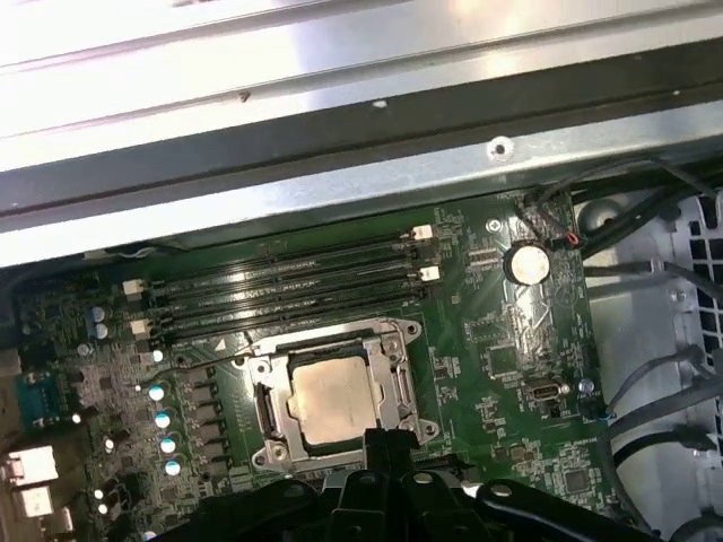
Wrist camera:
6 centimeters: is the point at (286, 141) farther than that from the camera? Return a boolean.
true

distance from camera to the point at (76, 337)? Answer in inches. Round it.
10 inches

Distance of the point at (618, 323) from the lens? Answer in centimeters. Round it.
26 centimeters

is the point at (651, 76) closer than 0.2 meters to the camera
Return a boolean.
true

